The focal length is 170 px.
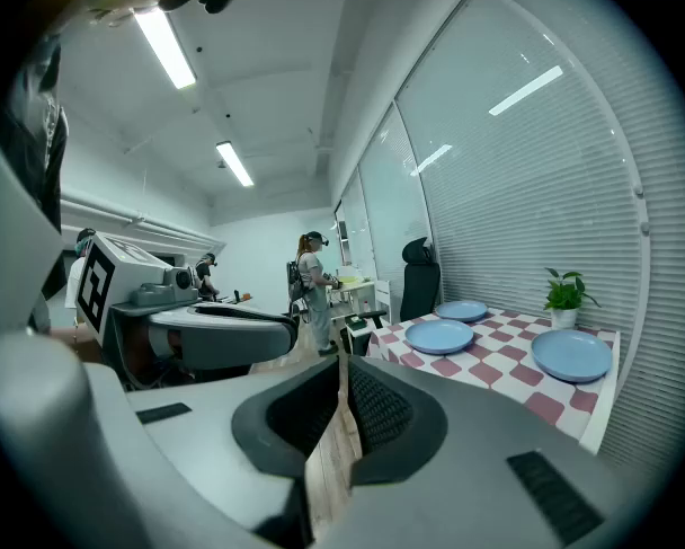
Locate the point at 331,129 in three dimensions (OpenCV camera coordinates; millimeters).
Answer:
(-188, -2547, 2422)

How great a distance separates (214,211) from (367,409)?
4.935 metres

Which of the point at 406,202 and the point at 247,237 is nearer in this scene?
the point at 406,202

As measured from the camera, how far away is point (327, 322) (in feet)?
6.540

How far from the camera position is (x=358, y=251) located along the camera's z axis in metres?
2.765

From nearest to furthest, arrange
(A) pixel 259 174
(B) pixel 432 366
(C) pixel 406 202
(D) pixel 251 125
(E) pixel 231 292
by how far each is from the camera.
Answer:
(B) pixel 432 366, (C) pixel 406 202, (D) pixel 251 125, (A) pixel 259 174, (E) pixel 231 292

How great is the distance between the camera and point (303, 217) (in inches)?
153.57

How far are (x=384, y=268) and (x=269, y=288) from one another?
2.927 meters

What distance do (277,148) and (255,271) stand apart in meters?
2.678

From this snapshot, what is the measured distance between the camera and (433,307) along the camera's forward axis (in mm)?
952

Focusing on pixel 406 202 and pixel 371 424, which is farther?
pixel 406 202

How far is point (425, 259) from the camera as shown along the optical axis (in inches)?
39.89

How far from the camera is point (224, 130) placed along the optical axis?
172.0 centimetres

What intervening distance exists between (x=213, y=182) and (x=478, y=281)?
4.632 metres

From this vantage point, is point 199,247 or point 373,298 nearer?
point 373,298

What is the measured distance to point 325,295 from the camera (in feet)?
6.373

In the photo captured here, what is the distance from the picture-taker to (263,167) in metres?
3.063

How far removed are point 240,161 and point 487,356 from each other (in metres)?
3.194

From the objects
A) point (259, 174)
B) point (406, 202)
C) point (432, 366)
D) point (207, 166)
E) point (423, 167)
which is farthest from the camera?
point (259, 174)

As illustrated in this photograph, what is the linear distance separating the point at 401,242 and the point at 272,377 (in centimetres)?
157.2

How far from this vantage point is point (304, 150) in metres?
2.847

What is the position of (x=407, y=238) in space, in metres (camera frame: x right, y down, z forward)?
(0.559, -0.310, 1.392)

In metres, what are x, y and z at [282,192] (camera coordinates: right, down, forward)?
(-1.466, -1.997, 3.750)
